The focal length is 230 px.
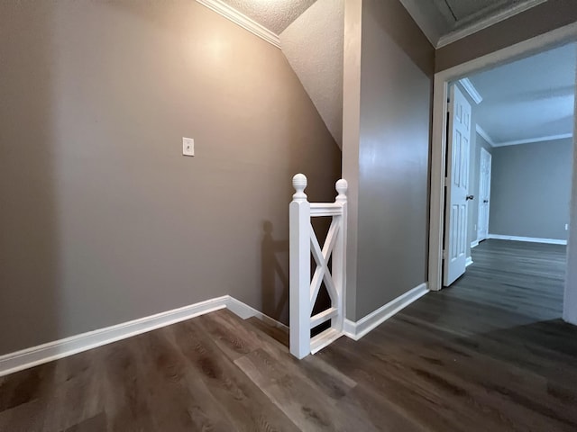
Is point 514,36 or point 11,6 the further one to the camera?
point 514,36

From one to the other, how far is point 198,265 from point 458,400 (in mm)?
1547

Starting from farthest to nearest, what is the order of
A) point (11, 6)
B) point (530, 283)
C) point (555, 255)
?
point (555, 255) → point (530, 283) → point (11, 6)

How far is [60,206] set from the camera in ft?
3.84

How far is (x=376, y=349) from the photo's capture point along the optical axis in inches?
50.9

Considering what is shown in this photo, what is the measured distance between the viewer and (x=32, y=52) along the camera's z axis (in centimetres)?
109

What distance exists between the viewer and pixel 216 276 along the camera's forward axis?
1.72 metres

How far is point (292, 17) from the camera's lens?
1.84 meters

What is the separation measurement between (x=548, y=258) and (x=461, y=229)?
239 centimetres

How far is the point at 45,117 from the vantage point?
113cm

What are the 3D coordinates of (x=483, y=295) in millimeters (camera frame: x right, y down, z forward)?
(1752, 716, 2076)

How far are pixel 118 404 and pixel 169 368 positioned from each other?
218 millimetres

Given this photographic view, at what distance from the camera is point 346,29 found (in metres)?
1.43

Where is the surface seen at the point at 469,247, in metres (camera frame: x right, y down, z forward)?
(2.45, 0.42, 3.13)

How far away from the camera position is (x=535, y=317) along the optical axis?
1.67m

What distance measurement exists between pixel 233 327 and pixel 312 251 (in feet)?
2.26

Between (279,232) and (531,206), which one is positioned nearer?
(279,232)

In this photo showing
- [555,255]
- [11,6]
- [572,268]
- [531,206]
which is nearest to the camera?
[11,6]

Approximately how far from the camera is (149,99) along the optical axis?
141 centimetres

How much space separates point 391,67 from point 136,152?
5.92 ft

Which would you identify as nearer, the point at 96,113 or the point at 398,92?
the point at 96,113

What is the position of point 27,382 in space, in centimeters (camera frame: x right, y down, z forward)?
(-114, 72, 101)

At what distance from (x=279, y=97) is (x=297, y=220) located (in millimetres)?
1409
